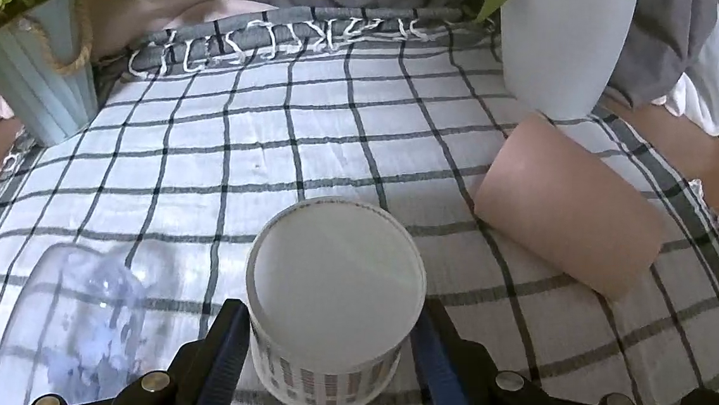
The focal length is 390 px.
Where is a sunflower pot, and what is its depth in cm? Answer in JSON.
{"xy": [35, 57], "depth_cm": 28.4}
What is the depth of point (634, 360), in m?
0.156
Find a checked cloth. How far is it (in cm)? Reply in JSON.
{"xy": [225, 122], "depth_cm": 34.4}
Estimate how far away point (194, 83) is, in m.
0.416
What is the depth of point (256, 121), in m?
0.341
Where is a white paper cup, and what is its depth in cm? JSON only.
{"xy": [334, 274], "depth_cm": 9.9}
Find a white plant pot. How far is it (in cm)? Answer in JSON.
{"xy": [566, 19], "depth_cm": 25.3}
